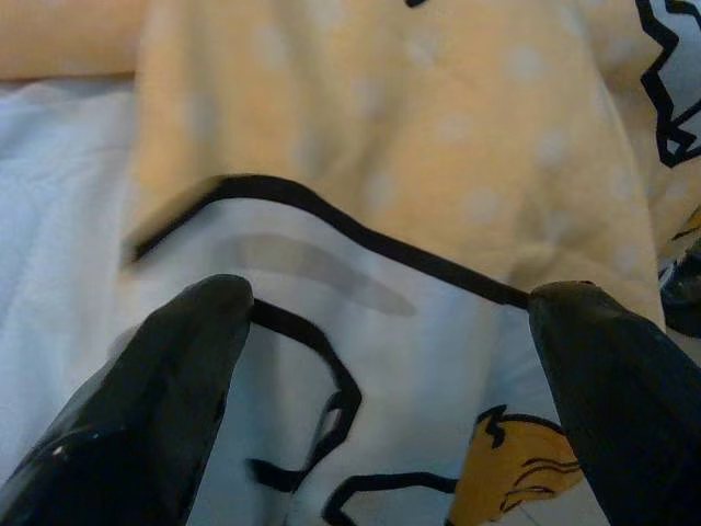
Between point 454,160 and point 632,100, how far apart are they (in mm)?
98

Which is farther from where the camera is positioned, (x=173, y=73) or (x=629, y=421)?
(x=173, y=73)

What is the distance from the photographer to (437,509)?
0.508 ft

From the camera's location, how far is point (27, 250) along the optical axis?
0.141 m

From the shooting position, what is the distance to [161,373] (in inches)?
2.60

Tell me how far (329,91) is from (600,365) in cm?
9.2

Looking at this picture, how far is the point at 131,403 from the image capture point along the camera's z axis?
0.061 metres

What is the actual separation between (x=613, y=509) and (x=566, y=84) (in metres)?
0.118

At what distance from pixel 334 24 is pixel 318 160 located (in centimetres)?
3.8

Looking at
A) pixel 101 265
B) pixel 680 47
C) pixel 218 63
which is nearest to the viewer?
pixel 218 63

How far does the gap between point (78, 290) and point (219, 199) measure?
5.8cm

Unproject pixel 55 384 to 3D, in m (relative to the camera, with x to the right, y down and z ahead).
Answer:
(-0.082, 0.033, 0.124)

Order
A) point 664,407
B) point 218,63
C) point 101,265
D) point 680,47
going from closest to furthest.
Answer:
point 664,407, point 218,63, point 101,265, point 680,47

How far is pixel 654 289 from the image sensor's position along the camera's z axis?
0.153 metres

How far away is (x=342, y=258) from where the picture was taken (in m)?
0.126

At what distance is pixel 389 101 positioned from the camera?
128 millimetres

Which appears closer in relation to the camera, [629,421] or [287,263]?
[629,421]

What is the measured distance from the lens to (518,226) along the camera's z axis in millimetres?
136

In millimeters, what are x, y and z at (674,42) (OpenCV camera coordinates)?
(122, -85, 171)

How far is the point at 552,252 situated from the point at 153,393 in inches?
4.86

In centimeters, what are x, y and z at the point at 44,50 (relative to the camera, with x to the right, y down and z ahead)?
(-11.0, -7.6, 16.0)

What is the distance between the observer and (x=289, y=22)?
4.66 inches

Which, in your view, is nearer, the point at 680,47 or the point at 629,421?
the point at 629,421
